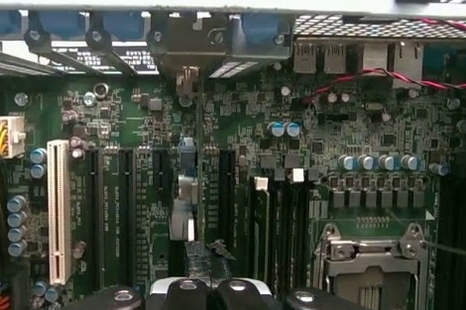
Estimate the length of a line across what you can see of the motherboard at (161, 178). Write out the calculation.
Real size ≈ 27.2 cm
Opposite edges: (8, 174), (438, 188)
Size in the image = √((438 − 8)² + (188 − 174)²) = 430 px
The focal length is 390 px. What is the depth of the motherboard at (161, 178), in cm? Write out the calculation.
Distance = focal length × real size / size in the image = 390 × 27.2 / 430 = 24.7 cm
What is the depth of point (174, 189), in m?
0.244
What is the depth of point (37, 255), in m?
0.242
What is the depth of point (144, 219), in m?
0.244
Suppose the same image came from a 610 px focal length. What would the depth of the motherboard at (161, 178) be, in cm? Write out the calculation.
Distance = focal length × real size / size in the image = 610 × 27.2 / 430 = 38.6 cm
